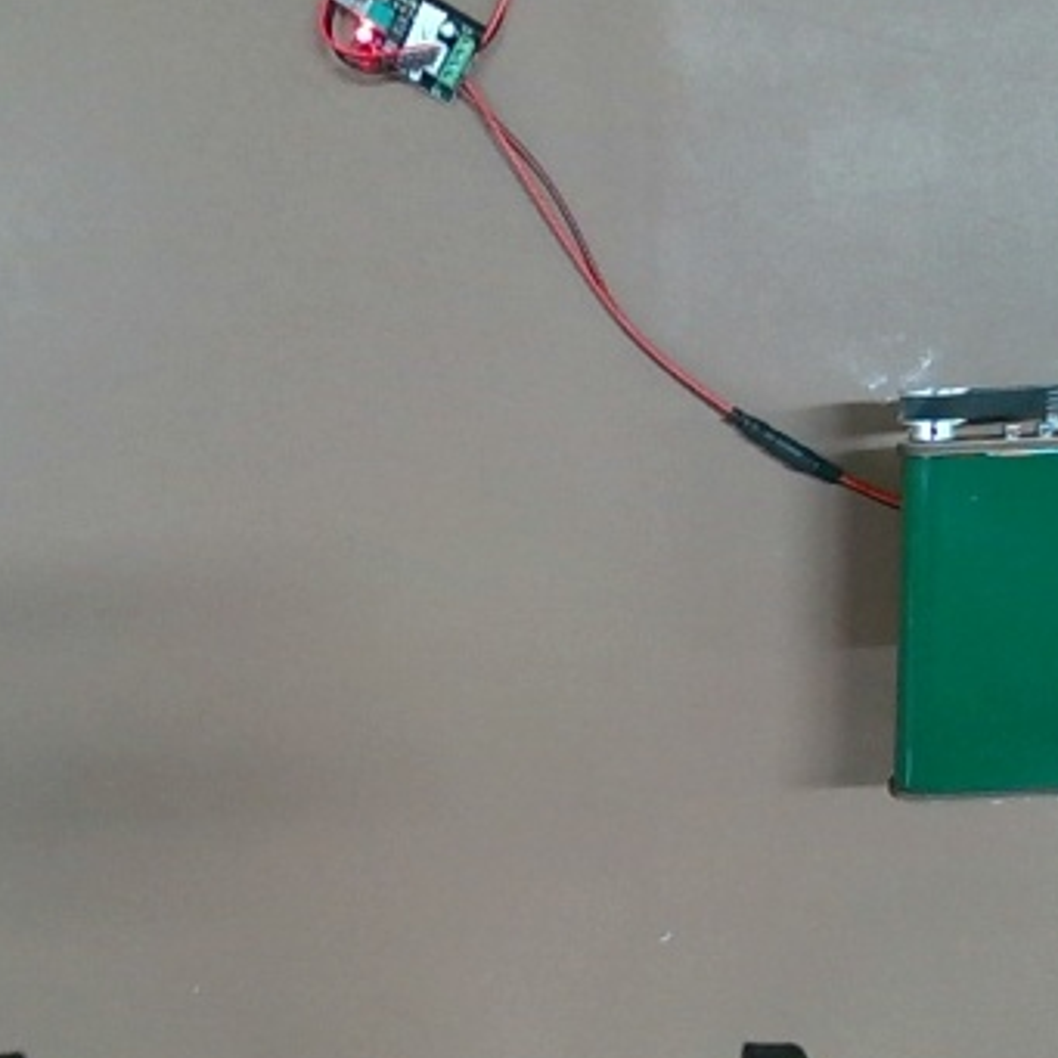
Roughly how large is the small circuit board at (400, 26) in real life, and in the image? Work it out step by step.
Physical span ≈ 5.1 cm
Edge pixels: (362, 3), (465, 65)
Span in the image = √((465 − 362)² + (65 − 3)²) = 120 px
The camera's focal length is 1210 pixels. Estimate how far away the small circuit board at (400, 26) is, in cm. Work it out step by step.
Distance = focal length × physical span ÷ span in the image = 1210 × 5.1 ÷ 120 = 51.4 cm
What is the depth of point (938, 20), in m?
0.518
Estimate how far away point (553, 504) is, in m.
0.572
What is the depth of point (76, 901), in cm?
62.5
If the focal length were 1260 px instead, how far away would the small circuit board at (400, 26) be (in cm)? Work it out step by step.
Distance = focal length × physical span ÷ span in the image = 1260 × 5.1 ÷ 120 = 53.5 cm
